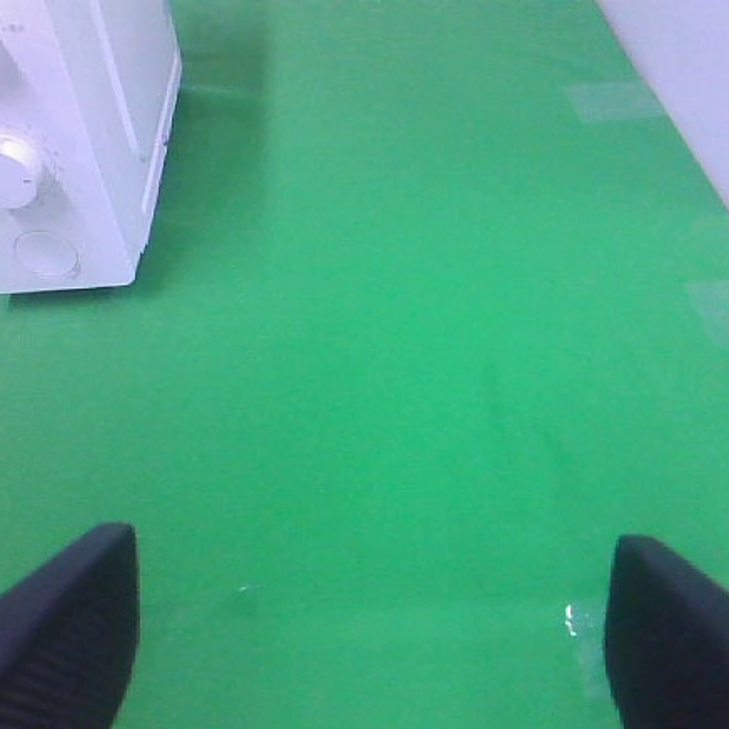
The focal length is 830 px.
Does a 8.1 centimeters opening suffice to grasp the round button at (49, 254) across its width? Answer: yes
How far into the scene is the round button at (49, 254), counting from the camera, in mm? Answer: 489 millimeters
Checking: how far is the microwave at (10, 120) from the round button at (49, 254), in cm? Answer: 8.6 centimeters
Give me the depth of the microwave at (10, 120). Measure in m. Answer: 0.427 meters
